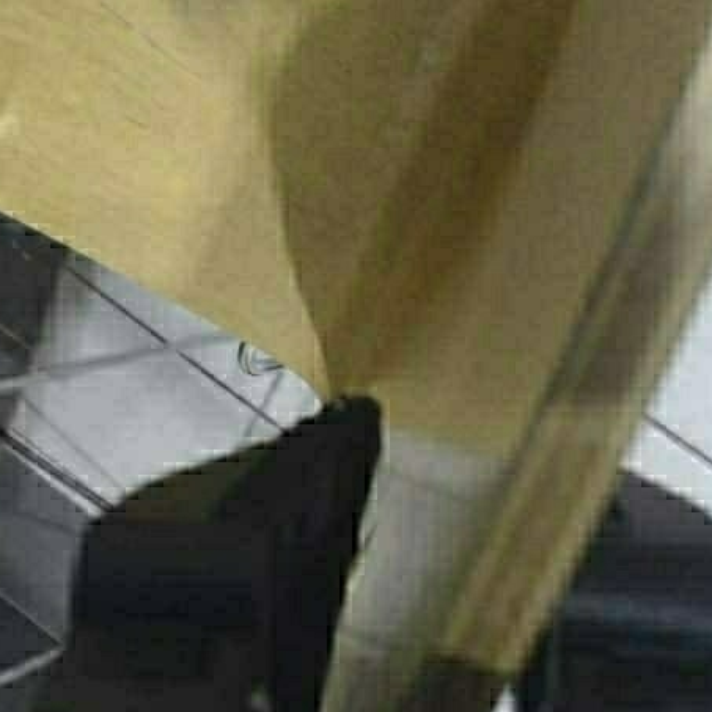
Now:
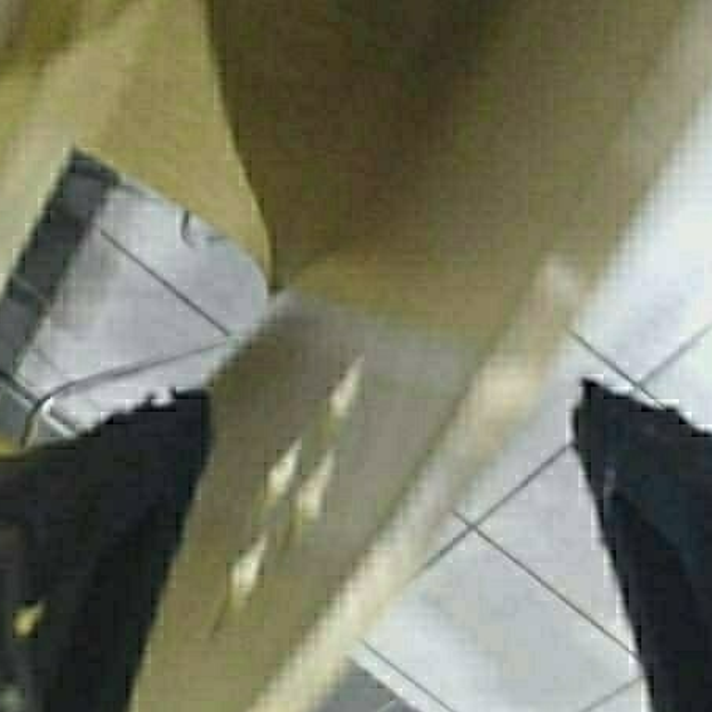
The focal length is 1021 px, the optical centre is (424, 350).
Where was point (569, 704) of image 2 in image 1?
out of view
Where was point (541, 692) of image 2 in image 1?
out of view
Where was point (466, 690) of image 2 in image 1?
out of view
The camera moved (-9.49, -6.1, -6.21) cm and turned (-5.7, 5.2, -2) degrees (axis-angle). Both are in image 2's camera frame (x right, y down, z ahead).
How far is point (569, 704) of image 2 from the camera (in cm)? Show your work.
Match in image 1: out of view, so can't triangulate
Estimated depth ~ 117.8 cm
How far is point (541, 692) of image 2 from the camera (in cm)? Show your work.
Match in image 1: out of view, so can't triangulate
Estimated depth ~ 118.1 cm
